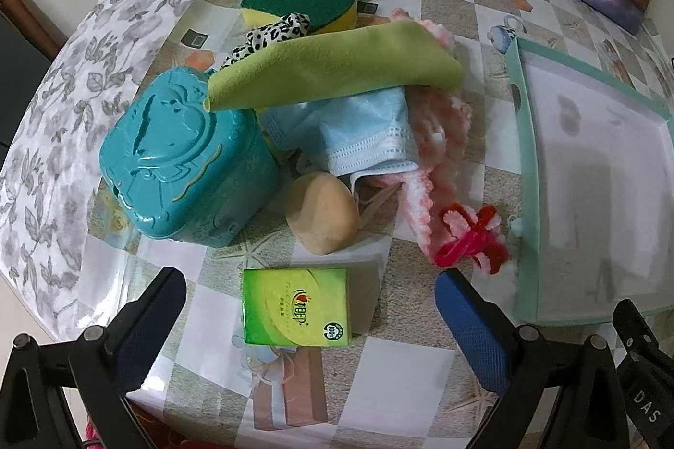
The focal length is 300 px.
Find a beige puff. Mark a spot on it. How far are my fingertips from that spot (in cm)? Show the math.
Where the fingertips would meet: pixel (307, 262), depth ~ 13.1 cm
Beige puff: pixel (321, 214), depth ~ 17.3 cm
Ahead = object depth - fingertip depth = 17.3 - 13.1 = 4.2 cm
Right of the fingertips ~ 0.8 cm
Down from the fingertips ~ -1.8 cm
Straight-line distance = sqrt(ahead**2 + right**2 + down**2) = sqrt(4.2**2 + 0.8**2 + (-1.8)**2) = 4.6 cm
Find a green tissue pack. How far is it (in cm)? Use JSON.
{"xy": [295, 308], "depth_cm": 16.4}
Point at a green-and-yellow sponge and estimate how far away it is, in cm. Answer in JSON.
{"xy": [300, 2], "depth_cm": 23.0}
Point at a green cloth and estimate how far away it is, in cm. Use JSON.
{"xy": [334, 67], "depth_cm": 13.4}
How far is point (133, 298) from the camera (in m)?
0.213
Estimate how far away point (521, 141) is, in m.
0.198
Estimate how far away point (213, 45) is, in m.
0.278
